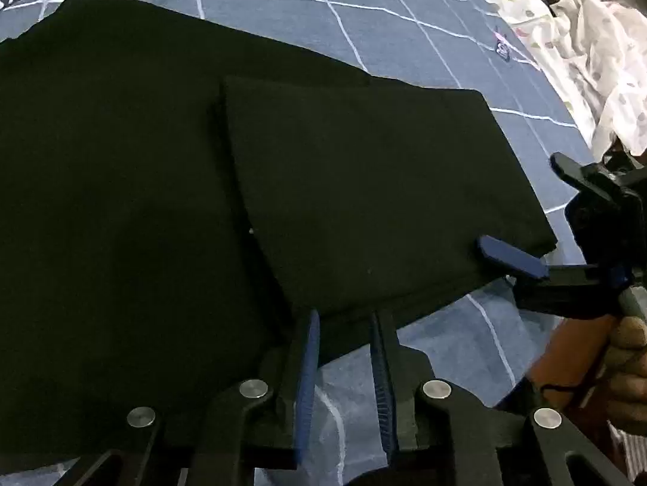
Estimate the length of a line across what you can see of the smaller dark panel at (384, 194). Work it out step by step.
Real size: about 15.3 cm
Edge pixels: (331, 85), (440, 308)
Size in the image = sqrt((440 - 331)^2 + (308 - 85)^2) = 248 px
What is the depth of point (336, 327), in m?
0.166
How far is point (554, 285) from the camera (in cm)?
22.6
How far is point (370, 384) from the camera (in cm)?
16.5
